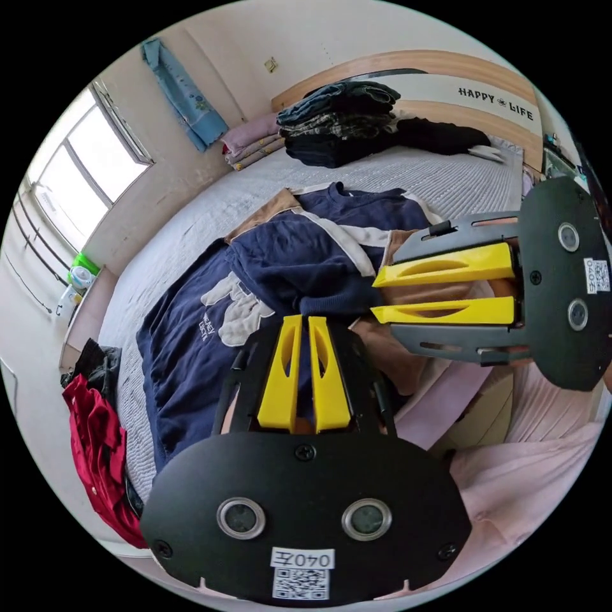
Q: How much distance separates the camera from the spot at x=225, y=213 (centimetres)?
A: Estimated at 61.2 cm.
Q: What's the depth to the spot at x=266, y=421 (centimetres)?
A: Depth: 6.0 cm.
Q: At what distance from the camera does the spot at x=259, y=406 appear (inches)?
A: The depth is 2.6 in.
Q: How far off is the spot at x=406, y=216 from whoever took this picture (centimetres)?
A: That's 23.5 cm.
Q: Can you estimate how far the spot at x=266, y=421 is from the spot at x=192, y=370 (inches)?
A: I get 9.6 in.
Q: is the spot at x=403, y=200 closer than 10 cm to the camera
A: no
